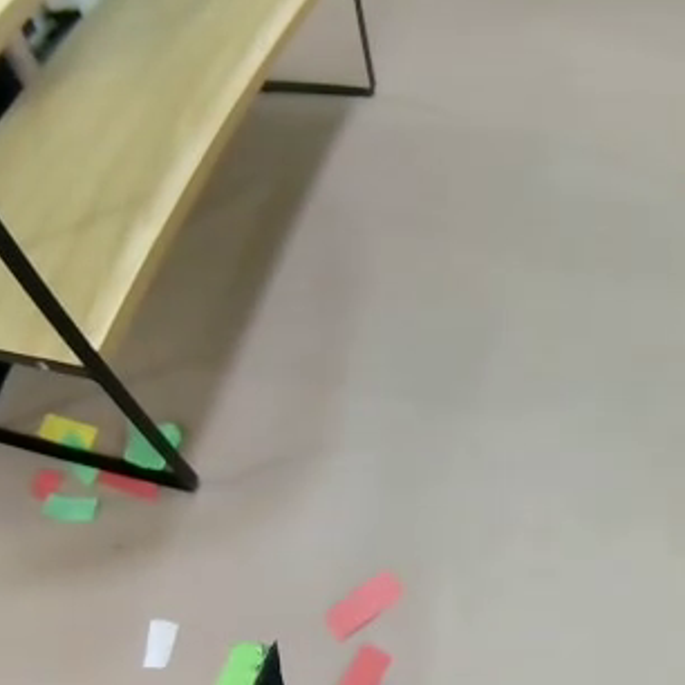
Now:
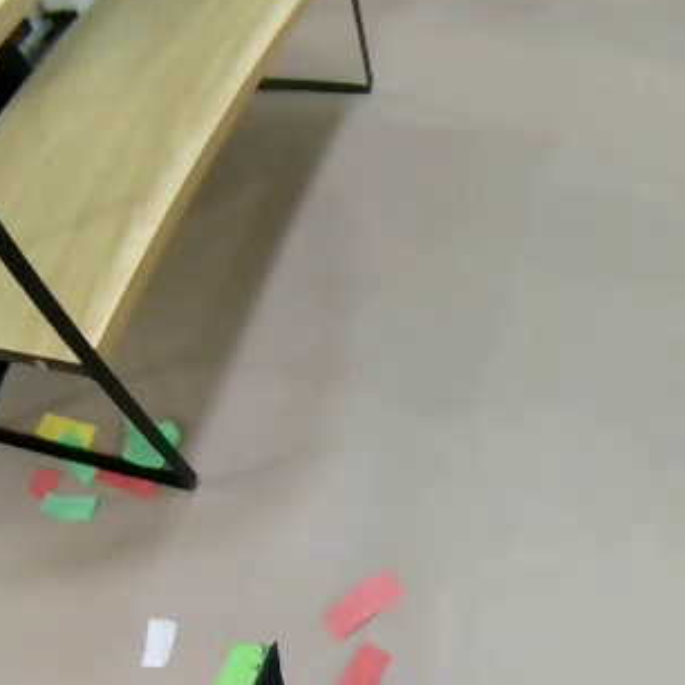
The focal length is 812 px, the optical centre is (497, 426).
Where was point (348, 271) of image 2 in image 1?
[349, 274]
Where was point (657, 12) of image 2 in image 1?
[659, 16]
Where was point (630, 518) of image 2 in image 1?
[629, 521]
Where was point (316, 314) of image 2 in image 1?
[318, 317]
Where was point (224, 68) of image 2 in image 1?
[228, 69]
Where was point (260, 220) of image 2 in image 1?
[262, 222]
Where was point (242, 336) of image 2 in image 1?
[244, 338]
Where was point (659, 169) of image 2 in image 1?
[660, 173]
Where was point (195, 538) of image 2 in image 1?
[196, 539]
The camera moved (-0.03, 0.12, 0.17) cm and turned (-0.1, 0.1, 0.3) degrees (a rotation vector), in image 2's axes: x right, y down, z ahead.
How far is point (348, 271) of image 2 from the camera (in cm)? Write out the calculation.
Same point in image 1: (349, 274)
Lens distortion: small
Corrected for the turn = (349, 274) rotated by (0.1, -0.1, -0.3) degrees = (347, 273)
Disparity in y = 273 - 271 = 2 px, too small to triangulate
Depth: about 60.8 cm
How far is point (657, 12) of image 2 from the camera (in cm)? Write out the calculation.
Same point in image 1: (659, 16)
Lens distortion: too large to triangulate
Depth: about 75.6 cm
